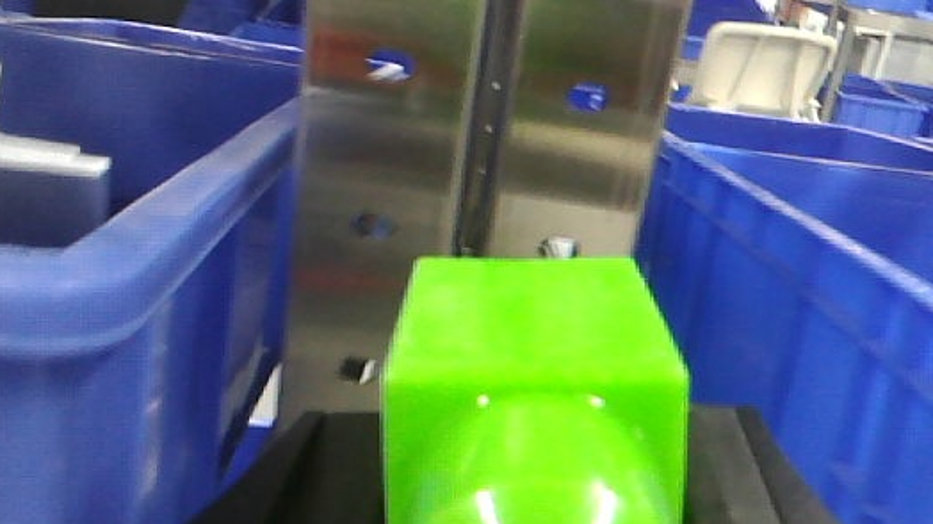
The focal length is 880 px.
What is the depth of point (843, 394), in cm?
34.3
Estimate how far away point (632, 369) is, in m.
0.09
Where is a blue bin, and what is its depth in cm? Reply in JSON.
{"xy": [61, 448], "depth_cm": 19.5}
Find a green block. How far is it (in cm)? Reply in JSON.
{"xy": [536, 380], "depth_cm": 9.0}
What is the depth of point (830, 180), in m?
0.64
